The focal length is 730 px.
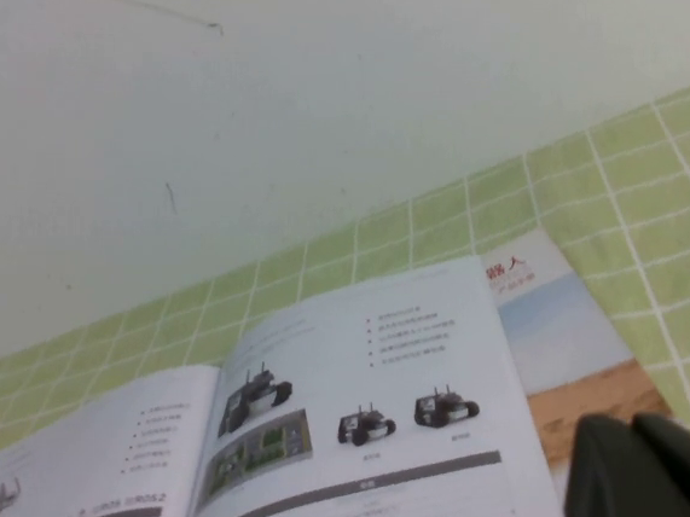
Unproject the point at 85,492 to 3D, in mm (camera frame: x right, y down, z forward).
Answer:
(-162, 146, 455)

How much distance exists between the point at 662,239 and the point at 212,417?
0.303 metres

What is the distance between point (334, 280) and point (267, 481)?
0.206 m

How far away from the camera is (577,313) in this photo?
1.391ft

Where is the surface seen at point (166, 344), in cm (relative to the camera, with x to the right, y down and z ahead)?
(-14.5, 7.0, 59.0)

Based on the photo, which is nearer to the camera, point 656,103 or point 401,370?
point 401,370

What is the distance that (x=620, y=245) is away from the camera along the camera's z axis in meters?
0.464

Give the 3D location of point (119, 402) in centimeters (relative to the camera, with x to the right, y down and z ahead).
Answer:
(-16.3, 10.4, 52.6)

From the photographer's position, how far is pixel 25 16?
53.3cm

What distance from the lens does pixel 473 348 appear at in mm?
428

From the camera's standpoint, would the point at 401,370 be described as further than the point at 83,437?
No

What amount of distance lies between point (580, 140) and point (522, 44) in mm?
91

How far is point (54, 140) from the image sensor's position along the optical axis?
59.0 centimetres

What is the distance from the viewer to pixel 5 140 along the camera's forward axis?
588mm

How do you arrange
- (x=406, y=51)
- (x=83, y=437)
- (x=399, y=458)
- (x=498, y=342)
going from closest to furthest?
(x=399, y=458)
(x=498, y=342)
(x=83, y=437)
(x=406, y=51)

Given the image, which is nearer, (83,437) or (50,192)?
(83,437)

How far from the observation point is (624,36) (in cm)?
56.3

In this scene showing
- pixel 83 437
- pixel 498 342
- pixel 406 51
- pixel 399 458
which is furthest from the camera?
pixel 406 51

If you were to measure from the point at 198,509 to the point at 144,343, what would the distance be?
0.751 ft

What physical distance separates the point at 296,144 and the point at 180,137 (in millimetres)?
93

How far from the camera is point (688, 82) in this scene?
1.913ft

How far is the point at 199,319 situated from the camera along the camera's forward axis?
0.605 metres

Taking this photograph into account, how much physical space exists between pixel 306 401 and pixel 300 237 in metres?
0.235
